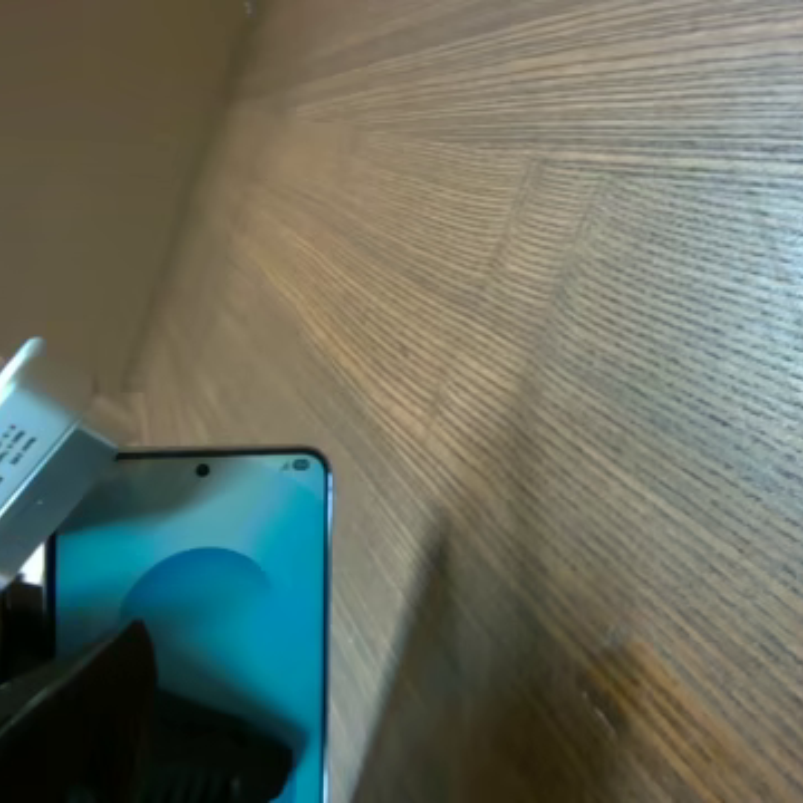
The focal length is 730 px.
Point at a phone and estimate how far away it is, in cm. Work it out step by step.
Pixel: (186, 549)
Opposite edges: (55, 619), (327, 626)
Span in pixels = sqrt((327 - 55)^2 + (626 - 619)^2) = 272 px
Actual span ≈ 6.1 cm
Distance = focal length * actual span / span in pixels = 730 * 6.1 / 272 = 16.4 cm
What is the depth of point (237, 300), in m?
0.45
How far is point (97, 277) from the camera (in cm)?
71.2
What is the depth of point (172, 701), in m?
0.17
